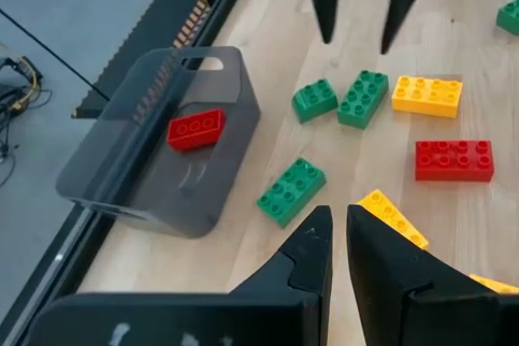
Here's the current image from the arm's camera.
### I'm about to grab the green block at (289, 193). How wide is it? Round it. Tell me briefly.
To fit around the green block at (289, 193), the fingers should spread 0.03 metres.

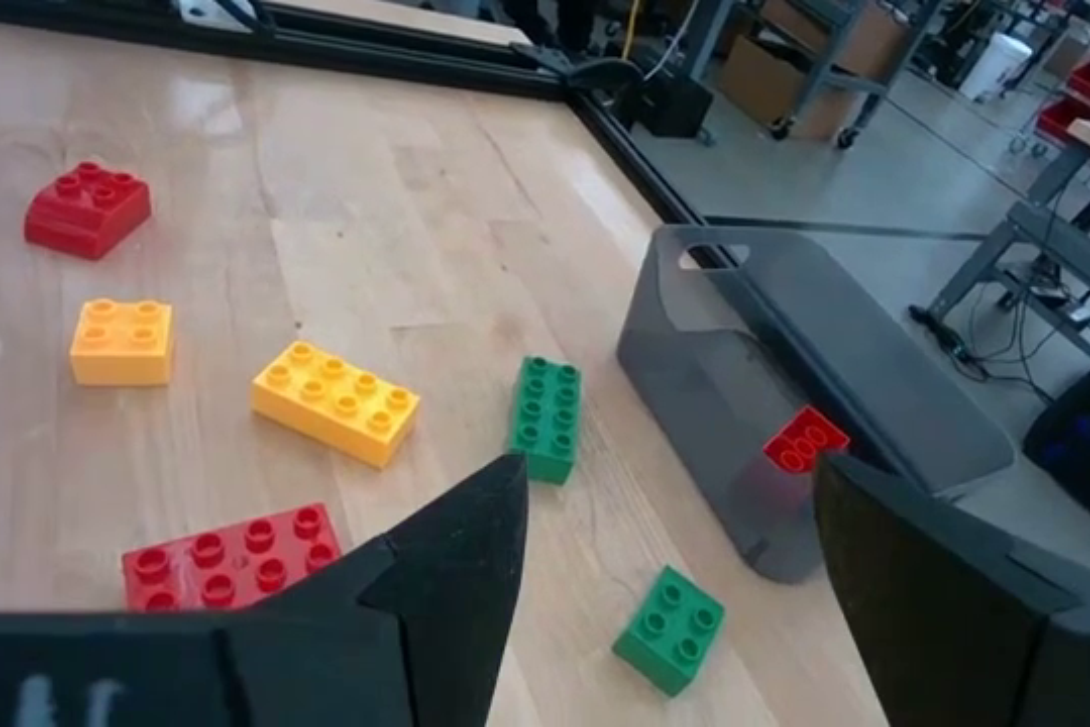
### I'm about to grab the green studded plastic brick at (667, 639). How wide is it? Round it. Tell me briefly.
To fit around the green studded plastic brick at (667, 639), the fingers should spread 0.03 metres.

